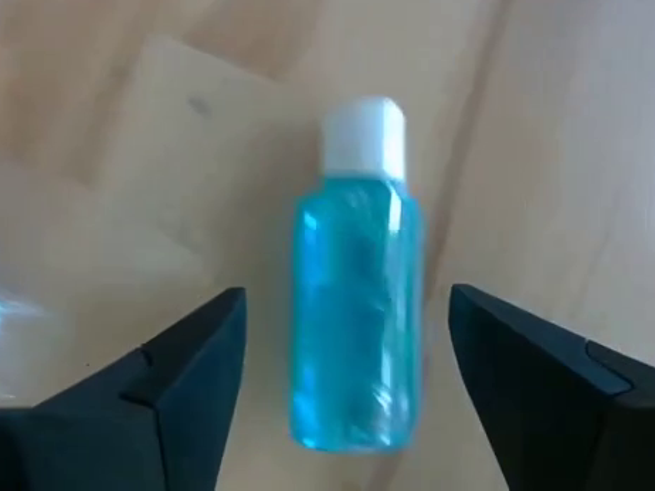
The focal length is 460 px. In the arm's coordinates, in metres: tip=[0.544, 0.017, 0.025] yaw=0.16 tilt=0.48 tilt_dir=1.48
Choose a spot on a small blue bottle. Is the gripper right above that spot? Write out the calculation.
Small blue bottle: at (355, 314)
Going straight down, the gripper lands at: (358, 311)
Offset right in the image ≈ -0.001 m
Offset up in the image ≈ -0.001 m
Image right, in the arm's axes = (cos(yaw), sin(yaw)) = (cos(0.16), sin(0.16)) = (0.987, 0.159)
Image up, in the arm's axes = (-sin(yaw), cos(yaw)) = (-0.159, 0.987)
Move = offset right × image right + offset up × image up = -0.001 × (0.987, 0.159) + (-0.001) × (-0.159, 0.987) = (-0.001, -0.001) m
New position = tip + move = (0.544, 0.017) + (-0.001, -0.001) = (0.543, 0.016) m
Distance to move = √((-0.001)² + (-0.001)²) = 0.001 m
Lined up (within 0.02 m)? 0.001 < 0.02, so yes
